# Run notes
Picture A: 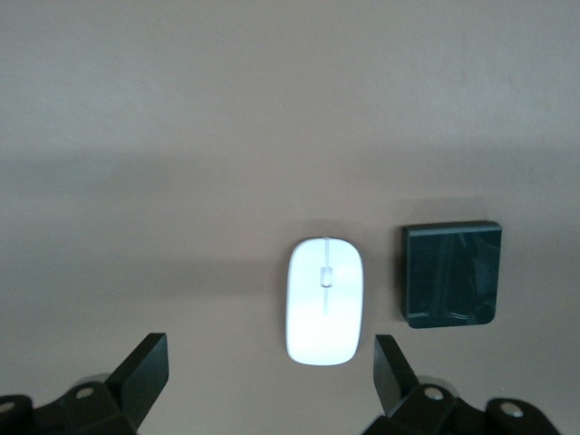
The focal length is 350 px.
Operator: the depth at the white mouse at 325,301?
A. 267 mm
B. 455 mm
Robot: A
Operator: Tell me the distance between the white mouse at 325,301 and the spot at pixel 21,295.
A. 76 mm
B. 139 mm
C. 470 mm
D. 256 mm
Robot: D
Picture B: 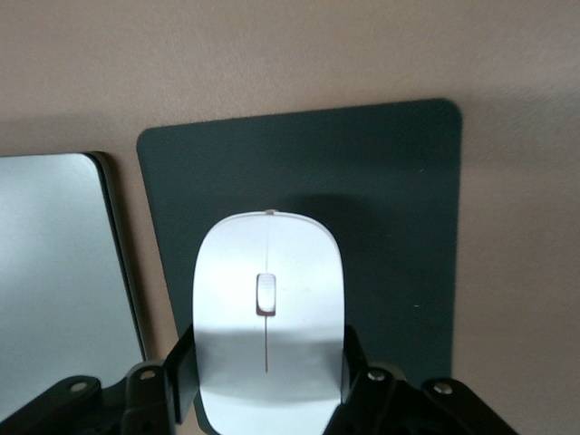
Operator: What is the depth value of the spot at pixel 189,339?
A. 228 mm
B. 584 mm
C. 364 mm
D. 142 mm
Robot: D
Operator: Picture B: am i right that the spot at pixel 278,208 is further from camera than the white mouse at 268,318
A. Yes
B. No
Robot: A
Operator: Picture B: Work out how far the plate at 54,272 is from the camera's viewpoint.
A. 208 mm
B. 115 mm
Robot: A
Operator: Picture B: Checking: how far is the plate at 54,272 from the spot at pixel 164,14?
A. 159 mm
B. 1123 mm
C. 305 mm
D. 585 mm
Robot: A
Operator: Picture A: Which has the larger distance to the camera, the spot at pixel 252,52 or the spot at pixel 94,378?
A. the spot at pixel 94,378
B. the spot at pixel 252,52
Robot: A
